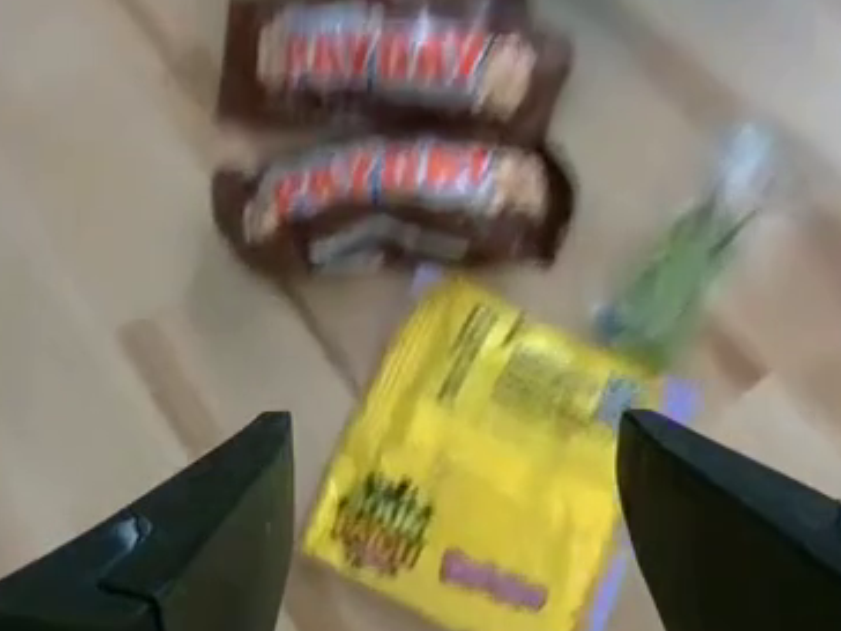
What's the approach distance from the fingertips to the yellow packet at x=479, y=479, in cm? 6.0 centimetres
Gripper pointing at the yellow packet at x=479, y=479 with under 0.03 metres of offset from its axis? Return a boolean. false
